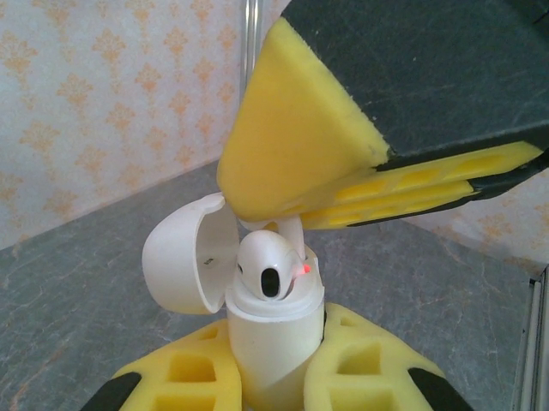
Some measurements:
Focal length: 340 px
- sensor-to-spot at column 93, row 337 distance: 42.3 cm.
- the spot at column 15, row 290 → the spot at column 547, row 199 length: 86.2 cm.
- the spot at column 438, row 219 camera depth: 71.4 cm.
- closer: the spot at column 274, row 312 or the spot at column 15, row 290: The spot at column 274, row 312.
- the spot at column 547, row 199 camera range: 58.2 cm.
